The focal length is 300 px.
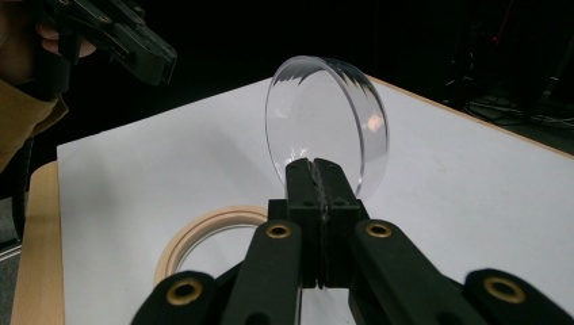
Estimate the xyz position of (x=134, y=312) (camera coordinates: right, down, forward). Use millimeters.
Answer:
(-120, 119, 231)

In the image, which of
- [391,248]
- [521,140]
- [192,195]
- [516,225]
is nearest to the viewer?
[391,248]

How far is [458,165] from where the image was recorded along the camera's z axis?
0.336m

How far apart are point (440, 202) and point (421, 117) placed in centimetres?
16.7

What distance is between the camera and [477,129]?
15.37 inches

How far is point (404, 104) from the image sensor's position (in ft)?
1.475

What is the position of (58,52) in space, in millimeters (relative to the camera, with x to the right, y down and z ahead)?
(-170, -82, 218)

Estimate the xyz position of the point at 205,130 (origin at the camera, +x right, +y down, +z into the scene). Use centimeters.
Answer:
(-12.0, -4.6, 43.4)

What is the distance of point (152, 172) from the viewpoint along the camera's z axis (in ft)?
1.200

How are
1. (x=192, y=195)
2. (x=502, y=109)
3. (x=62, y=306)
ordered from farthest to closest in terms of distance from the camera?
(x=502, y=109)
(x=192, y=195)
(x=62, y=306)

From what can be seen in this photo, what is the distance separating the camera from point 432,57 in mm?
1493

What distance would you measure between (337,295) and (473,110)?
1.842 metres

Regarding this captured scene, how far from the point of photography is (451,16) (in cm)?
138.4

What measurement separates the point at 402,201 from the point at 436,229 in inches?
1.67

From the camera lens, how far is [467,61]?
1.656m

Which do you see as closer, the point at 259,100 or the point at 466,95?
the point at 259,100

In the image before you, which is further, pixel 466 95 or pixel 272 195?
pixel 466 95

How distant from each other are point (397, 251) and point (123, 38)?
214mm

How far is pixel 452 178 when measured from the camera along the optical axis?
321 millimetres

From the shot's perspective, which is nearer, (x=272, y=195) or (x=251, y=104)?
(x=272, y=195)

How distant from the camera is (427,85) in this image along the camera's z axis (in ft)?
5.185

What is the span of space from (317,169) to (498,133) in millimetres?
384

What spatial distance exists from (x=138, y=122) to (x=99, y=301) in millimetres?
299
